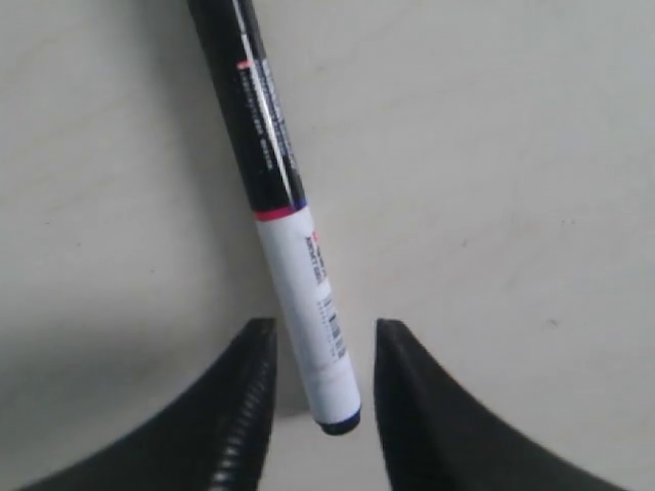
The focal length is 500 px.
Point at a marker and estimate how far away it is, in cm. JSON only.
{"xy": [276, 184], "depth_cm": 12.2}
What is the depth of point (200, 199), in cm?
13.6
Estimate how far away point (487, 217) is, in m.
0.144
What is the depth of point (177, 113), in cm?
13.0
